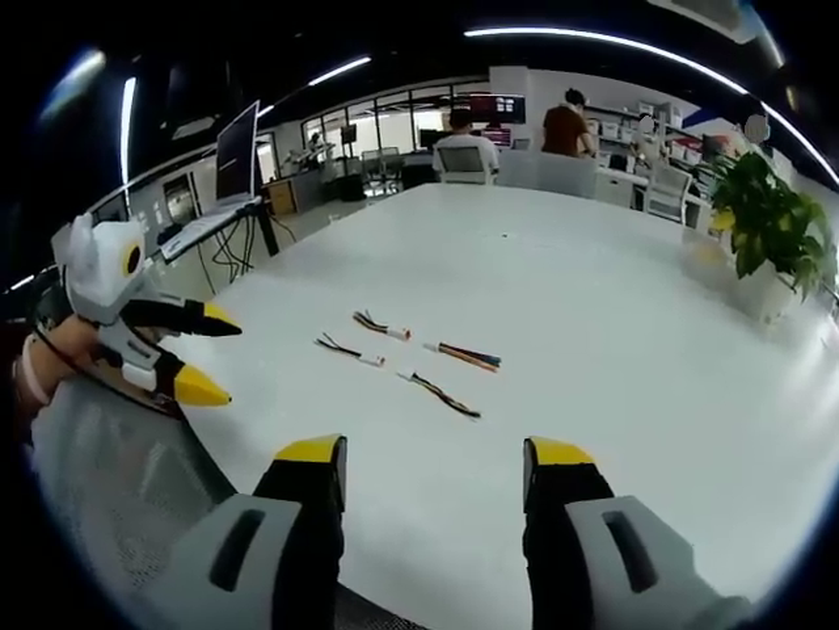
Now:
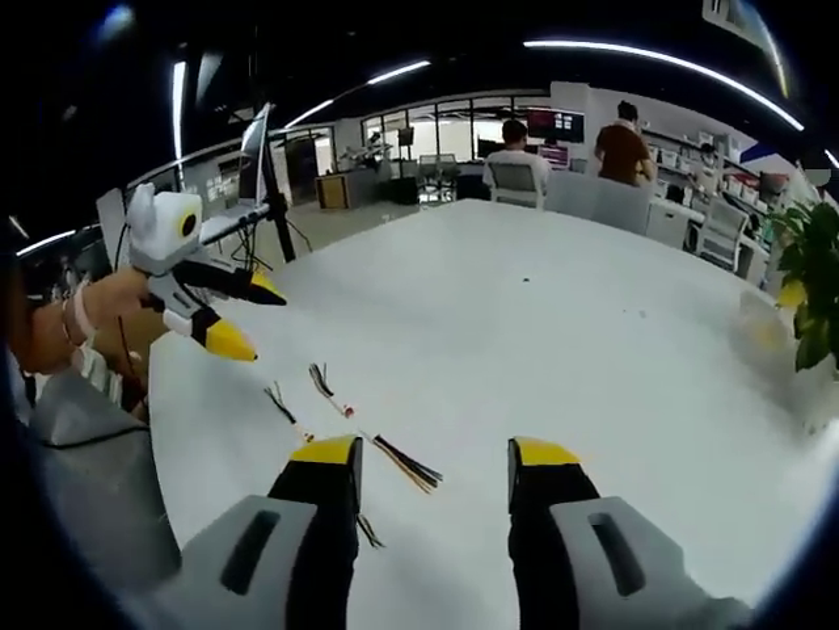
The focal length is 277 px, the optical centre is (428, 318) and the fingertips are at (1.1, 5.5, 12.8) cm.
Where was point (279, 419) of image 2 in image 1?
[342, 357]
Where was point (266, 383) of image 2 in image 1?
[316, 336]
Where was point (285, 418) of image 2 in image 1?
[347, 354]
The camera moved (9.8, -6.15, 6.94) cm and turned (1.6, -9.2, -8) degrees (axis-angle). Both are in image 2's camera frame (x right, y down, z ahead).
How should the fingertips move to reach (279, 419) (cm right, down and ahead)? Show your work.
In image 1: (342, 357)
Lens distortion: too large to triangulate
Depth by eye ≈ 24.1 cm
Right of the camera ≈ -15.3 cm
Down from the camera ≈ 10.3 cm
From the fingertips = (right, down, depth) - fingertips = (-15.3, 10.3, 24.1) - (1.1, 5.5, 12.8) = (-16.4, 4.8, 11.3) cm
Between the fingers? no
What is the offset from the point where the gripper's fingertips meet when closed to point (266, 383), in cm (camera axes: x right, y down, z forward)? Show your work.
In image 1: (316, 336)
Lens distortion: too large to triangulate
Depth by eye ≈ 28.2 cm
Right of the camera ≈ -19.3 cm
Down from the camera ≈ 7.7 cm
From the fingertips = (right, down, depth) - fingertips = (-19.3, 7.7, 28.2) - (1.1, 5.5, 12.8) = (-20.4, 2.2, 15.4) cm
Between the fingers? no
